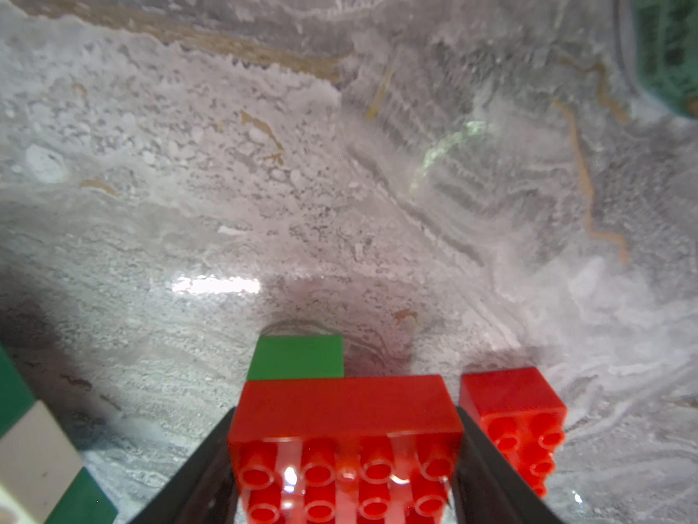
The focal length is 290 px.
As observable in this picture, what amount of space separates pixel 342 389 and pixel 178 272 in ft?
0.213

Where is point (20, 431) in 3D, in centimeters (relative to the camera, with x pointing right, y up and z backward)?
(-9.9, -4.7, -8.7)

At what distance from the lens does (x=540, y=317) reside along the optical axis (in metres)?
0.114

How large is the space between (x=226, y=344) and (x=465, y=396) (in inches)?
3.85

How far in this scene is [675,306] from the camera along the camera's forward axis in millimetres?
115

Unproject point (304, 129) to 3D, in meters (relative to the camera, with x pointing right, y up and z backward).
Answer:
(-0.012, 0.035, -0.082)

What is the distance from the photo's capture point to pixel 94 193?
86 mm

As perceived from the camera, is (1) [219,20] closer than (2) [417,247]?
Yes

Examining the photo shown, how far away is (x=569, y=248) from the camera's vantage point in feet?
0.335

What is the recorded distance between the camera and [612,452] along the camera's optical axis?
6.06 inches

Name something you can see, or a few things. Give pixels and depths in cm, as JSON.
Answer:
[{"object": "green brick", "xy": [295, 363], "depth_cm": 10.2}]

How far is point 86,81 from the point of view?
0.074m

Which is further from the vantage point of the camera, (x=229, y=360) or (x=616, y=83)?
(x=229, y=360)

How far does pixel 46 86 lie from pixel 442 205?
0.370 ft

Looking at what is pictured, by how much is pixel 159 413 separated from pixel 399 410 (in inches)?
4.22

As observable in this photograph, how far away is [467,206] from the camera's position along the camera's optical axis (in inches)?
3.69

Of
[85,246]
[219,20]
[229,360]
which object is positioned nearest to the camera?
[219,20]

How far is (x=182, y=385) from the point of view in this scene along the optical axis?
120 millimetres
